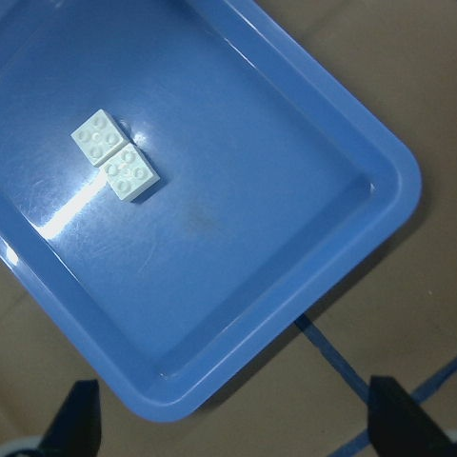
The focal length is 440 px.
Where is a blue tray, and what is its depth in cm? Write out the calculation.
Location: (285, 183)
Endpoints: (16, 276), (286, 34)
Size in pixels = √((286 - 16)² + (276 - 34)²) = 363 px
True size ≈ 26.4 cm
Distance = focal length × true size / size in pixels = 440 × 26.4 / 363 = 32.0 cm
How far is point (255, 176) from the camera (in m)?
0.332
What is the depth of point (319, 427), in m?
0.322
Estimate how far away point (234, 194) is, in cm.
33.5
